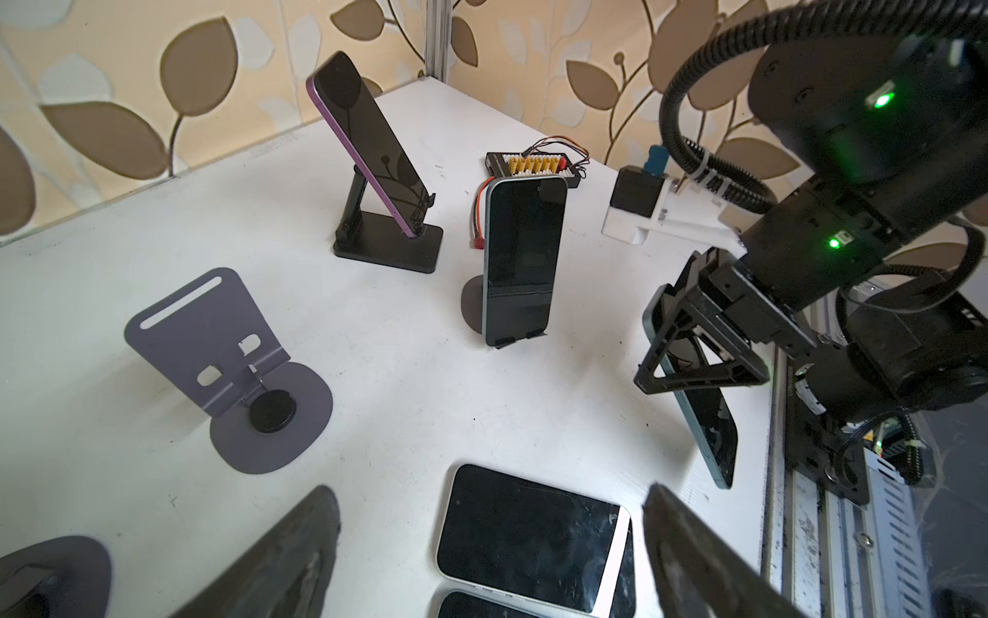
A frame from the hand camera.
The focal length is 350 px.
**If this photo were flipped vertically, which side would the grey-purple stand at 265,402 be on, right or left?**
Left.

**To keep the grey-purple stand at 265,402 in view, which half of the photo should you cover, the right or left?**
Right.

